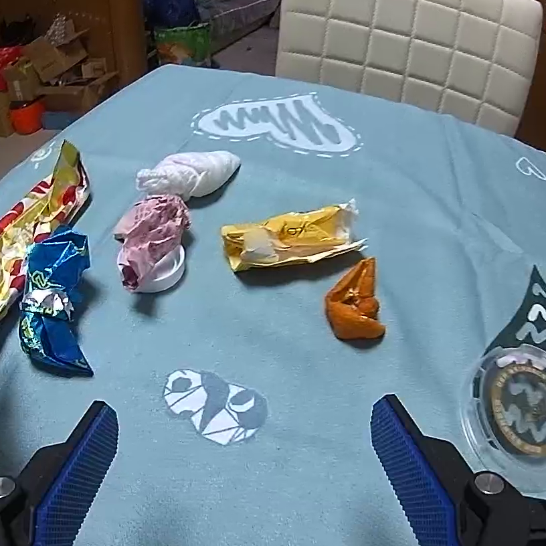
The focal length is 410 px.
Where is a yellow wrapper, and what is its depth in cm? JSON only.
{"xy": [294, 237], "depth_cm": 24.7}
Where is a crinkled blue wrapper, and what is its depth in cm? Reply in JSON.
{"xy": [56, 264], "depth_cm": 20.6}
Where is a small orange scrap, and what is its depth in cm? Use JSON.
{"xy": [350, 300], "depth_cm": 22.9}
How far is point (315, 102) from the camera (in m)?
0.437
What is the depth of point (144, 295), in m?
0.236
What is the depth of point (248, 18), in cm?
322.7
